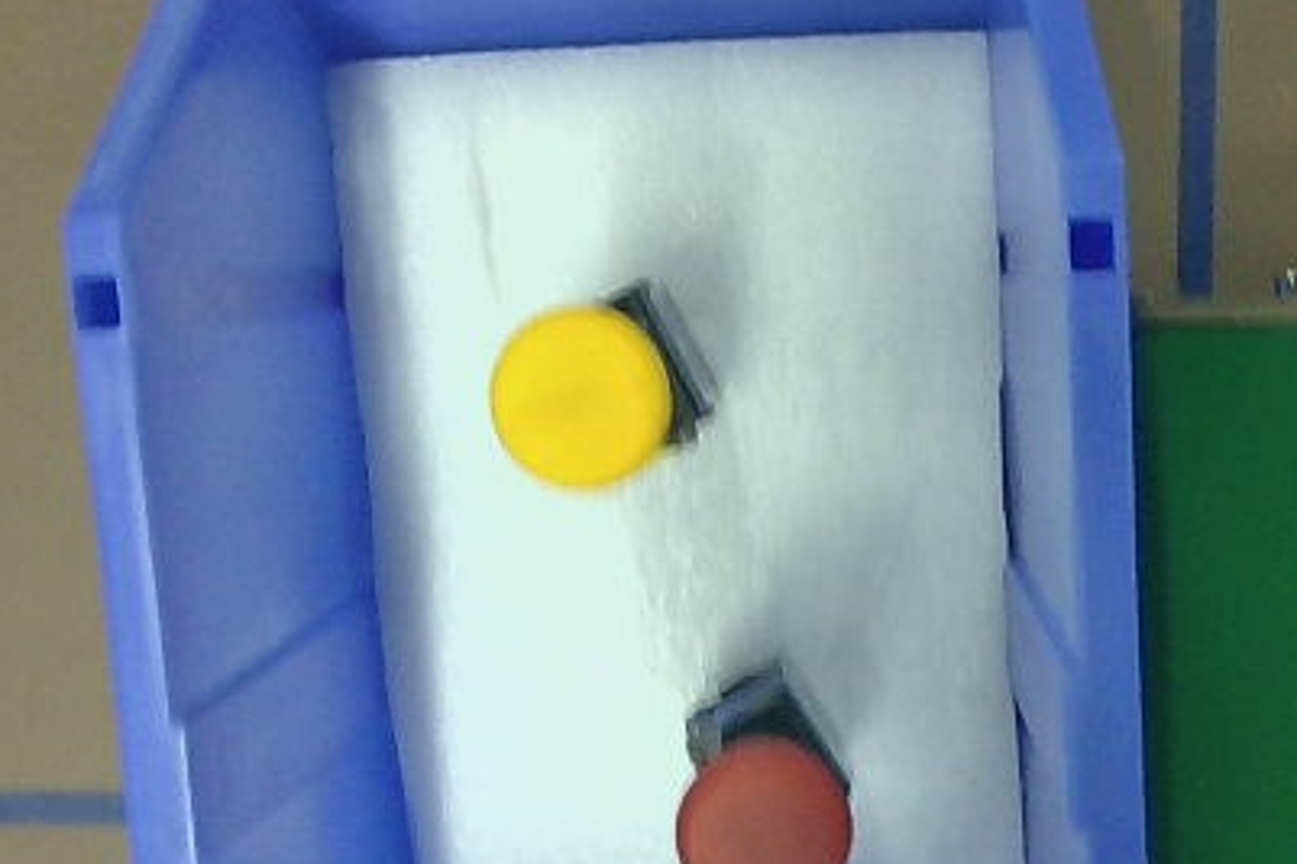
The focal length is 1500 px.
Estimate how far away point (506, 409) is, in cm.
32.9
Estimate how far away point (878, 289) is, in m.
0.354
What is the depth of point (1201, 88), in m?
0.371
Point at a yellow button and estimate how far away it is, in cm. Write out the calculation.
Location: (580, 386)
Endpoints: (493, 398), (671, 398)
Size in the image = 671 - 493 = 178 px
Real size ≈ 3.9 cm
Distance from the camera = focal length * real size / size in the image = 1500 * 3.9 / 178 = 32.9 cm
